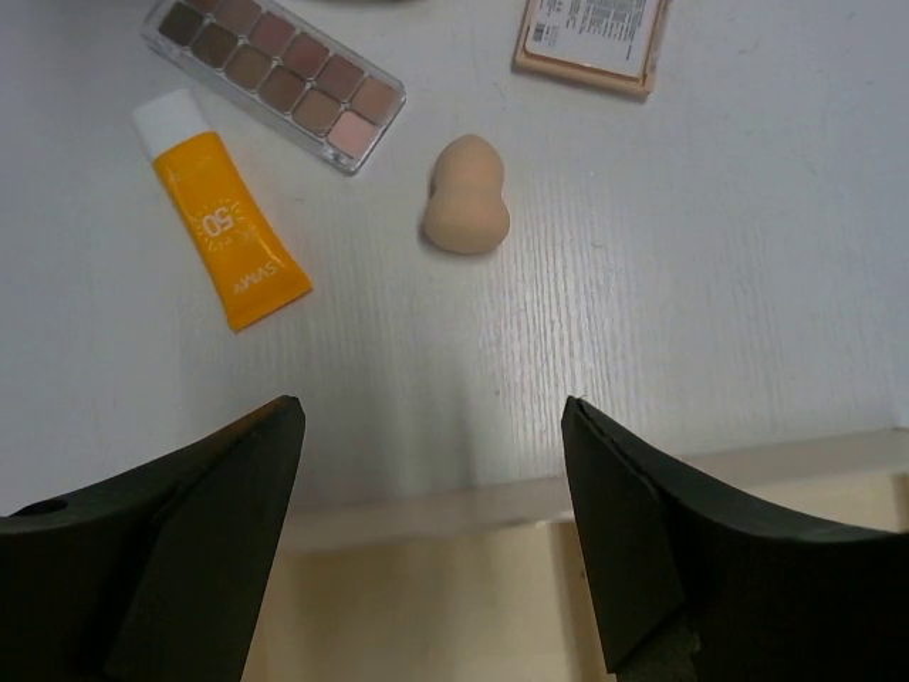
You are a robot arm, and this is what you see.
If this picture were rotated 90 degrees clockwise, which of the orange white-capped tube at (257, 277) or the palette at (307, 85) would be further left?
=> the orange white-capped tube
Is the orange white-capped tube at (257, 277)'s pixel x-coordinate greater than half the image width?
=> no
Turn this picture through a half turn: is the palette at (307, 85) then on the right or left of it?
=> right
To push the orange white-capped tube at (257, 277) aside, should the gripper travel along the right or left part of the frame?
=> left
